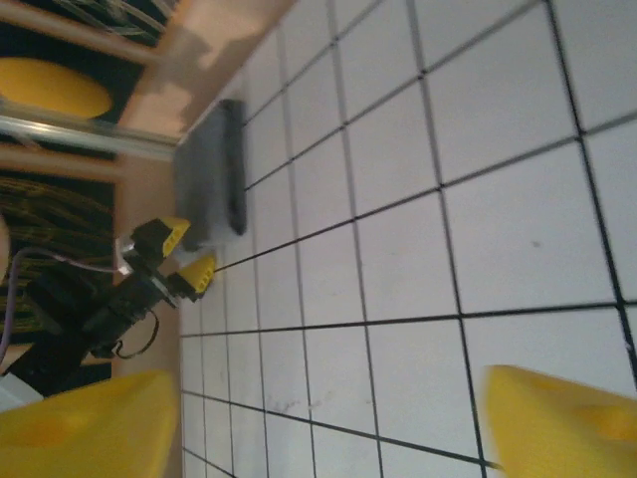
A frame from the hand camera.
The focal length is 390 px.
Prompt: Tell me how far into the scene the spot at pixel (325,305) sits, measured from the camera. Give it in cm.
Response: Roughly 41.3cm.

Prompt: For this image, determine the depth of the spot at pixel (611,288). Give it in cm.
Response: Roughly 21.7cm.

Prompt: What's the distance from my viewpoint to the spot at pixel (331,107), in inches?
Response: Roughly 16.6in.

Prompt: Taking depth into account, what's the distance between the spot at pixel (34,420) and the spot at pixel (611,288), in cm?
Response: Roughly 26.0cm.

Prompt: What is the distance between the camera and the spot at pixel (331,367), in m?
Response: Roughly 0.400m.

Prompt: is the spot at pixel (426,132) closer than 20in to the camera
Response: Yep.

